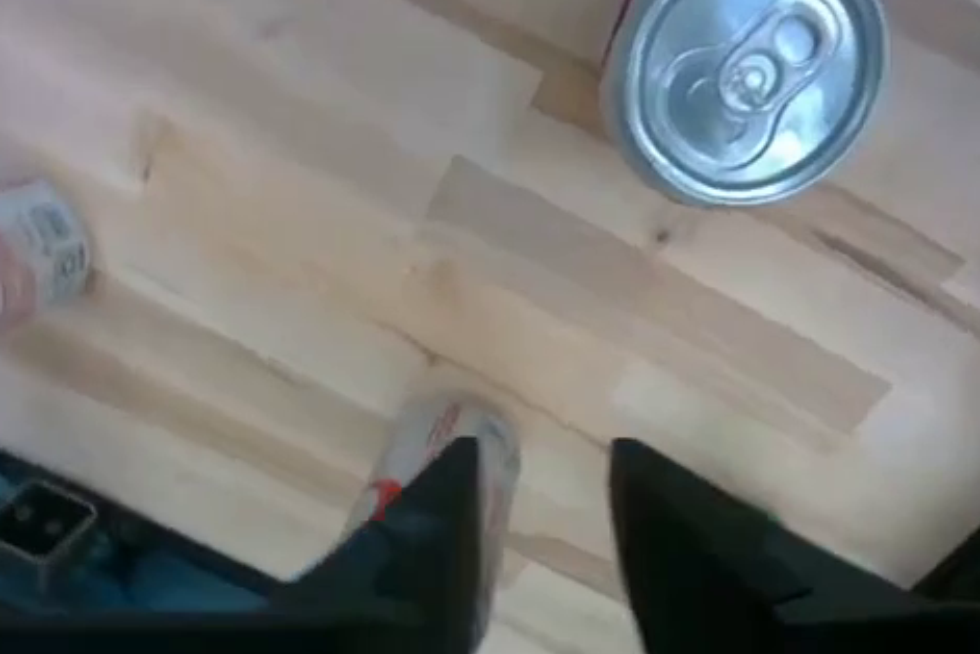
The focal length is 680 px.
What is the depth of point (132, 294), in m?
0.334
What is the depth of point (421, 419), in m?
0.319
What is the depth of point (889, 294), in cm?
28.0
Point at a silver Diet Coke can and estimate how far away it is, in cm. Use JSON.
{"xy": [743, 67], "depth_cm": 14.2}
